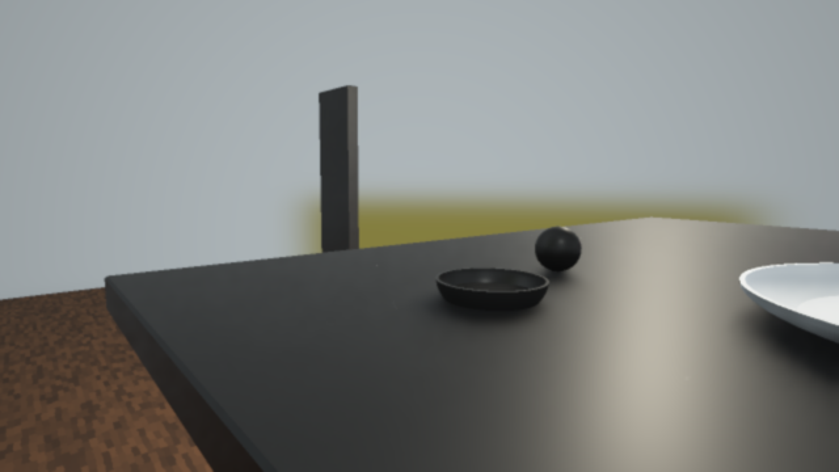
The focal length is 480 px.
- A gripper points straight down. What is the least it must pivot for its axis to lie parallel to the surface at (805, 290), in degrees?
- 72 deg
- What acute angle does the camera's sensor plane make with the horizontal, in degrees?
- 83 deg
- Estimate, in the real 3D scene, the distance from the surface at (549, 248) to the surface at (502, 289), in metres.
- 0.085 m
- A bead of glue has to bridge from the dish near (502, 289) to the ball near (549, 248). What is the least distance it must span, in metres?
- 0.060 m
